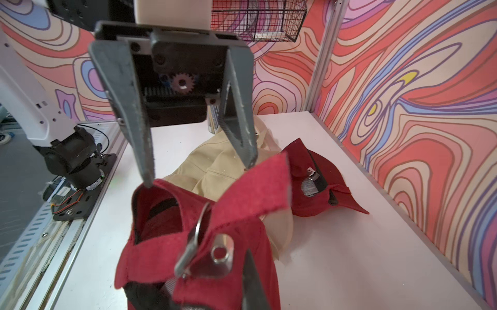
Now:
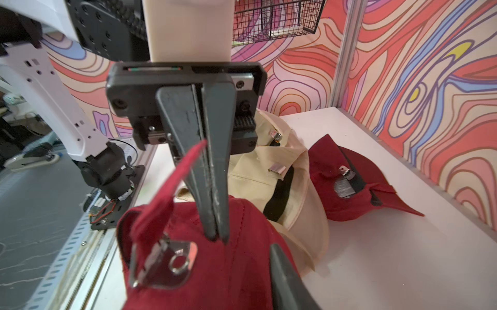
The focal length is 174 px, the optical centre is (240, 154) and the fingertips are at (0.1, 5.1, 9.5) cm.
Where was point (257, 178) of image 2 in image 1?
[233, 175]
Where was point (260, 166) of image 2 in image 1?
[237, 165]
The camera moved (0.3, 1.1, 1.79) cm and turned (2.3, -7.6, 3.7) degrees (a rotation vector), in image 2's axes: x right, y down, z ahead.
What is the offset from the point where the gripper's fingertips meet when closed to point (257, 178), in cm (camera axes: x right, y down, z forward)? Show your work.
Match in image 1: (233, 175)
Lens distortion: small
Without the rotation = (233, 175) rotated by (-2.3, 7.6, -3.7) degrees = (258, 182)
Disparity in y = 182 - 178 = 4 px, too small to triangulate
Estimated depth ≈ 33.0 cm
Right of the camera ≈ 3.2 cm
Down from the camera ≈ 4.2 cm
From the fingertips = (right, down, depth) - fingertips = (3.2, 4.2, 33.0) - (0.1, 5.1, 9.5) = (3.1, -0.9, 23.5) cm
Is that point where the fingertips would close? no
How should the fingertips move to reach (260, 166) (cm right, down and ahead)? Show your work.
Match in image 1: (237, 165)
Lens distortion: small
Without the rotation = (237, 165) rotated by (-2.3, 7.6, -3.7) degrees = (261, 172)
Disparity in y = 172 - 166 = 6 px, too small to triangulate
Estimated depth ≈ 32.7 cm
Right of the camera ≈ 3.9 cm
Down from the camera ≈ 2.1 cm
From the fingertips = (right, down, depth) - fingertips = (3.9, 2.1, 32.7) - (0.1, 5.1, 9.5) = (3.8, -3.0, 23.2) cm
Is that point where the fingertips would close? no
